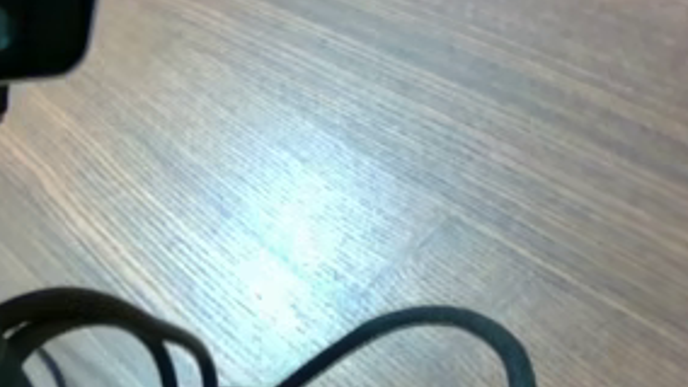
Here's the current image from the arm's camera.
<question>Could you estimate how far the spot at (287,243) is from the camera? Roughly is fine. Write numbers in words.</question>
<answer>Twenty-nine centimetres</answer>
<question>Please give distance of the spot at (451,286) from the spot at (287,243). Roughly is fine. Write numbers in words.</question>
<answer>Six centimetres</answer>
<question>Next, the distance between the spot at (616,385) and the spot at (195,18). Roughly is fine. Write numbers in words.</question>
<answer>Twenty-four centimetres</answer>
<question>How much distance separates the camera from the spot at (616,385)? Roughly is fine. Write numbers in words.</question>
<answer>Twenty-four centimetres</answer>
<question>Determine whether the spot at (260,272) is positioned at a distance of less than 40 centimetres from the camera. Reply YES or NO.</question>
<answer>YES</answer>
<question>Tell me: the spot at (451,286) or the spot at (439,97), which is nearer the camera?</question>
<answer>The spot at (451,286)</answer>
<question>The spot at (195,18) or the spot at (236,247), farther from camera?</question>
<answer>The spot at (195,18)</answer>
